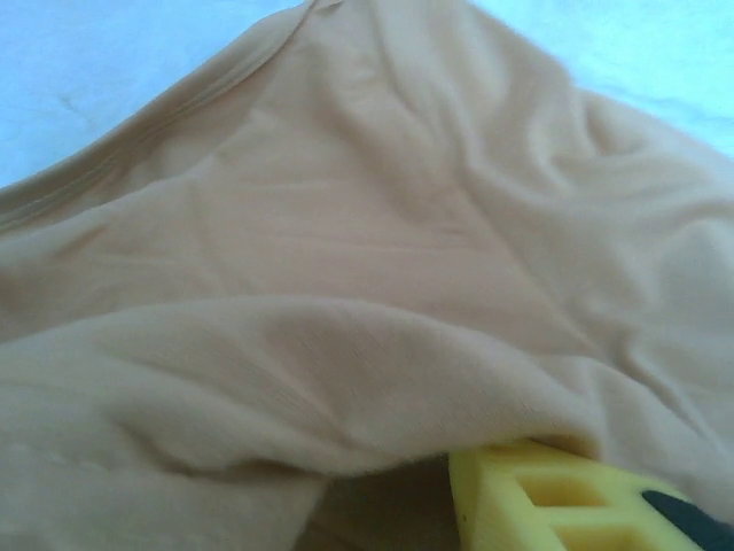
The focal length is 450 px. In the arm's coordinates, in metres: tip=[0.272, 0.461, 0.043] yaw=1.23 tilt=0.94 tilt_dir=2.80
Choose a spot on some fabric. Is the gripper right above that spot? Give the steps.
Fabric: pixel (373, 249)
Where the gripper would land: (368, 447)
Error right in the image: about 0.002 m
Error up in the image: about 0.056 m
Image right, in the arm's axes = (cos(yaw), sin(yaw)) = (cos(1.23), sin(1.23)) = (0.334, 0.942)
Image up, in the arm's axes = (-sin(yaw), cos(yaw)) = (-0.942, 0.334)
Move = error right * image right + error up * image up = 0.002 * (0.334, 0.942) + 0.056 * (-0.942, 0.334) = (-0.052, 0.021) m
Goal = tip + move = (0.272, 0.461) + (-0.052, 0.021) = (0.220, 0.482) m
Length of the move = sqrt((-0.052)^2 + 0.021^2) = 0.056 m
Lined up (within 0.02 m)? 0.056 >= 0.02, so no
